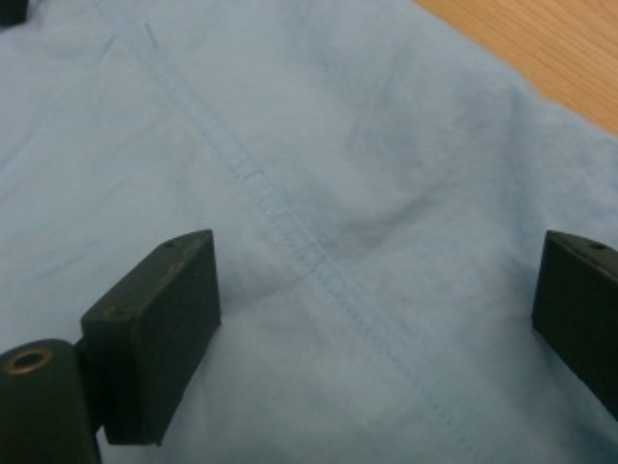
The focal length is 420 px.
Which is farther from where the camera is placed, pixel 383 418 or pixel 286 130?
pixel 286 130

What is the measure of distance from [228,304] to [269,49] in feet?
0.316

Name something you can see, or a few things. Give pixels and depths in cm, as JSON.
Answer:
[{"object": "flat cloth", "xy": [317, 145], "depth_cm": 12.5}]

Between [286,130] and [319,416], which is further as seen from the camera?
[286,130]

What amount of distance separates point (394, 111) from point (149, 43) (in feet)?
0.312

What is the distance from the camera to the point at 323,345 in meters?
0.099

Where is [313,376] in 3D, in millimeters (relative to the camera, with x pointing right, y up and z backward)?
(1, -33, -96)

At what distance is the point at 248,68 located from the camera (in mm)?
149

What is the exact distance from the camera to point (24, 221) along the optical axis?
0.125 meters

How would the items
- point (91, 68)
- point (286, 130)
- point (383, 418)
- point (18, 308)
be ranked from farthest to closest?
point (91, 68) → point (286, 130) → point (18, 308) → point (383, 418)

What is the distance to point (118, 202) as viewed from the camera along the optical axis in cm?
11.2

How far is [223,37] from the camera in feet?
0.516

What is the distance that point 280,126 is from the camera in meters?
0.133

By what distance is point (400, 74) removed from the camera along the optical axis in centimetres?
13.7

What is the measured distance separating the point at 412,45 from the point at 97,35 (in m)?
0.117

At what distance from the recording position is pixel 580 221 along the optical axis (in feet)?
0.321

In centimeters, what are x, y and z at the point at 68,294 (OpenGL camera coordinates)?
(-6.1, -1.6, -11.1)

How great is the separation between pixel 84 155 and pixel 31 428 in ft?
0.312
